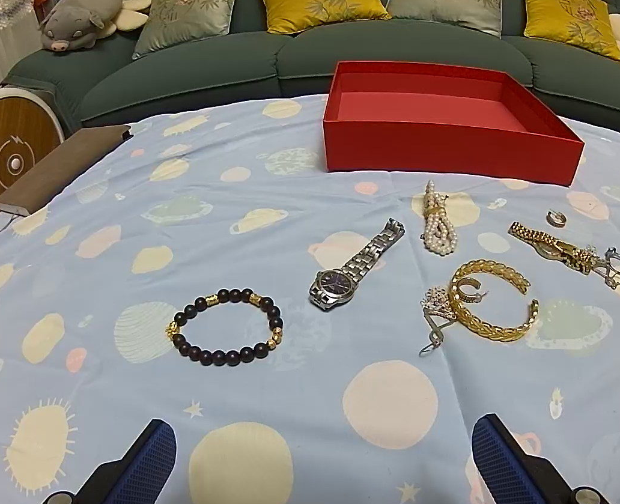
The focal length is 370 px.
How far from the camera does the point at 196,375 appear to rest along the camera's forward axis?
0.189 metres

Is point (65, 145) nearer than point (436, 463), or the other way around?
point (436, 463)

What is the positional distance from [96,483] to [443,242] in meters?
0.237

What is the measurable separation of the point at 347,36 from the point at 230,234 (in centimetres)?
92.5

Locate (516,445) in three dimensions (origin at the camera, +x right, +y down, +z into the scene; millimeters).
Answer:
(56, 50, 78)

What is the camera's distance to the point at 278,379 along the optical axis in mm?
183

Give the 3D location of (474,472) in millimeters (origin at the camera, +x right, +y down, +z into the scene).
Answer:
(74, 95, 133)

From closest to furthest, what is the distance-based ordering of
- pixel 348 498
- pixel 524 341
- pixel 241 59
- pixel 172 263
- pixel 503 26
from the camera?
1. pixel 348 498
2. pixel 524 341
3. pixel 172 263
4. pixel 241 59
5. pixel 503 26

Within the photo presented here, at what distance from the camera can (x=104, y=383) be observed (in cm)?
19.0

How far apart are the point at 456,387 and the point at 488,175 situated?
0.217 m

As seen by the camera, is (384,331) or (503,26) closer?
(384,331)

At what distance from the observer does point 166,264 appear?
0.262 m

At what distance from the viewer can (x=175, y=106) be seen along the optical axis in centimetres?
101.5

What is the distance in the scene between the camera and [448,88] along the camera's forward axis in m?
0.468

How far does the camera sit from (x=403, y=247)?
0.812ft

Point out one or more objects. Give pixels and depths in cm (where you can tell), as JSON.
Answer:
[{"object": "blue patterned tablecloth", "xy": [265, 395], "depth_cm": 17.7}, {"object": "gold bangle", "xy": [494, 300]}, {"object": "brown notebook", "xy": [60, 168], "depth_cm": 44.1}, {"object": "empty red box", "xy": [451, 148], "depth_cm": 29.6}, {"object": "pearl strand", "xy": [438, 220]}, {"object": "dark bead bracelet", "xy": [229, 327]}]

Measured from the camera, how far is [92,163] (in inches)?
17.96

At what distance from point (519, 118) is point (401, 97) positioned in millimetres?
161
